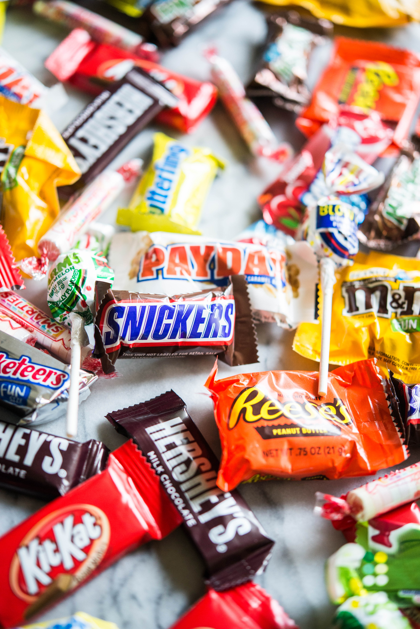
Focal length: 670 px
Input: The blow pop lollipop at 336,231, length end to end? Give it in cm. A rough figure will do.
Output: 11
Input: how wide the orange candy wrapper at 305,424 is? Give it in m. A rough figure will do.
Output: 0.04
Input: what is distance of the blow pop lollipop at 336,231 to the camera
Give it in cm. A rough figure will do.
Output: 30
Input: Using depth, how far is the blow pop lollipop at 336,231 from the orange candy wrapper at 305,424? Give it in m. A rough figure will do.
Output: 0.09
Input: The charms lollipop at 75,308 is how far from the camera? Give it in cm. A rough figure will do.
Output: 28
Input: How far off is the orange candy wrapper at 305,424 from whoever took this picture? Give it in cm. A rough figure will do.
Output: 26
